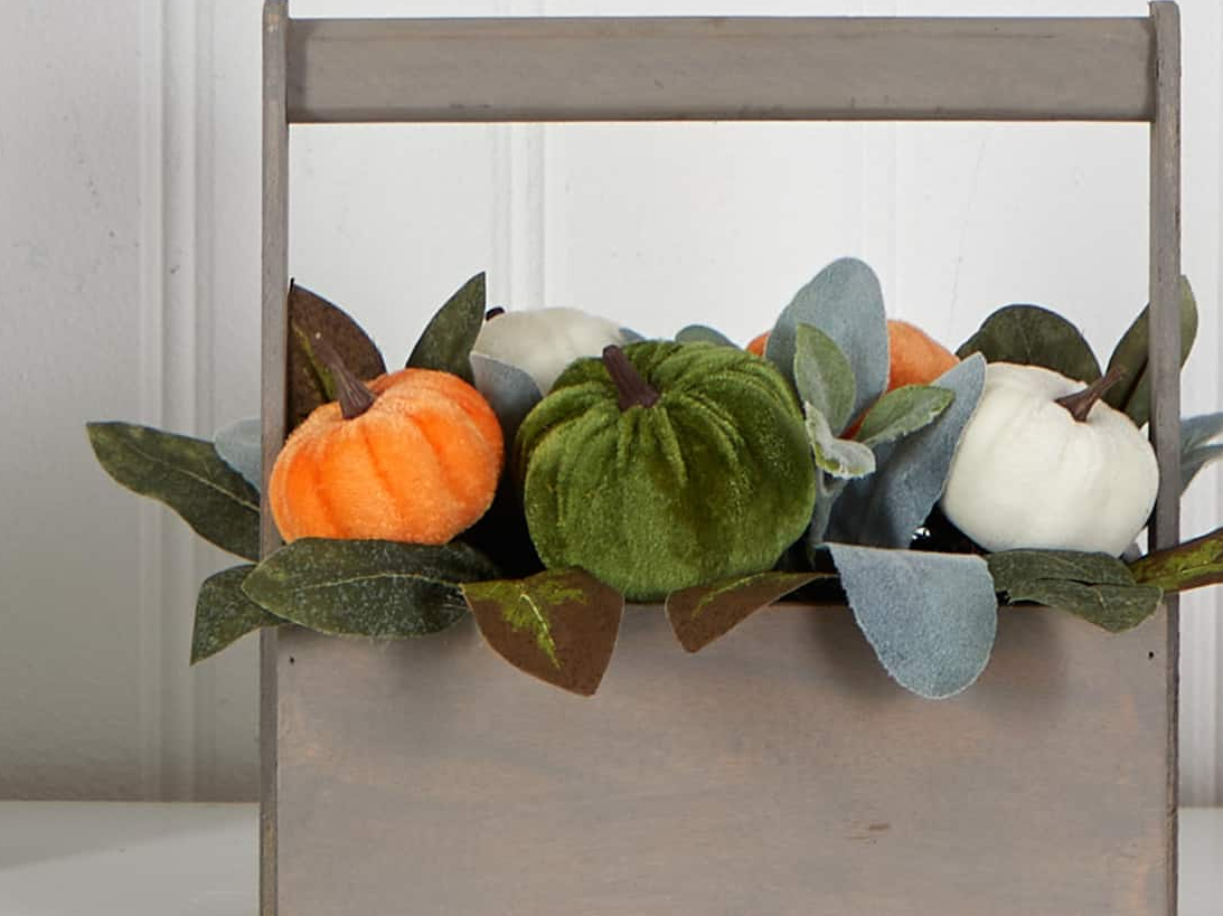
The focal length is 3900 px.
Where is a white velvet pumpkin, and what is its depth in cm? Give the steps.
Location: (1049, 469)
Edge pixels: (963, 440), (1149, 504)
Apparent span = √((1149 − 963)² + (504 − 440)²) = 197 px
Actual span ≈ 5.7 cm
Depth = focal length × actual span ÷ apparent span = 3900 × 5.7 ÷ 197 = 112.8 cm
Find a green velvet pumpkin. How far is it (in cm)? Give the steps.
Location: (666, 466)
Edge pixels: (520, 480), (809, 453)
Apparent span = √((809 − 520)² + (480 − 453)²) = 290 px
Actual span ≈ 8.1 cm
Depth = focal length × actual span ÷ apparent span = 3900 × 8.1 ÷ 290 = 108.9 cm
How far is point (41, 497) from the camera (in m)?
1.410
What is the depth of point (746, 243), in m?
1.405
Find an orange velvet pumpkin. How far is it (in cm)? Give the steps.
Location: (391, 462)
Edge pixels: (272, 498), (500, 431)
Apparent span = √((500 − 272)² + (498 − 431)²) = 238 px
Actual span ≈ 6.8 cm
Depth = focal length × actual span ÷ apparent span = 3900 × 6.8 ÷ 238 = 111.4 cm
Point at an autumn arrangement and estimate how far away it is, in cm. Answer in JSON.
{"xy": [706, 480], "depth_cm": 108.8}
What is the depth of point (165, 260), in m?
1.400
